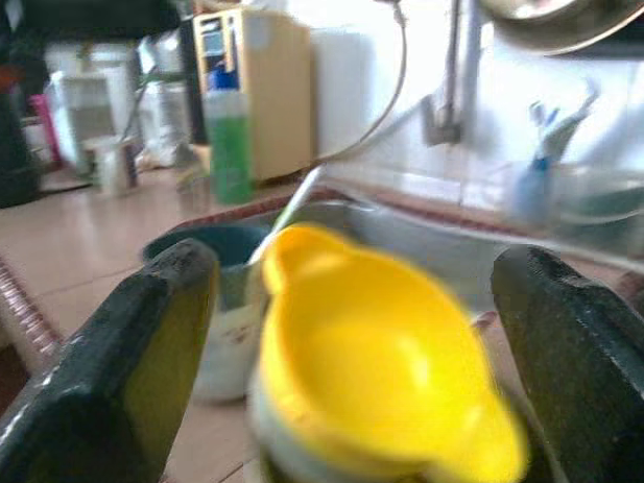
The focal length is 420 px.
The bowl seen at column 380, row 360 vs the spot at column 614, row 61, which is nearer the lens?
the bowl seen at column 380, row 360
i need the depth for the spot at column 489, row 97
587 mm
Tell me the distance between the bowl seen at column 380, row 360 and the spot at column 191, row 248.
153 mm
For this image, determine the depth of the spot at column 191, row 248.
93 mm
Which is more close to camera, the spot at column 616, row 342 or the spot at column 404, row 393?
the spot at column 616, row 342
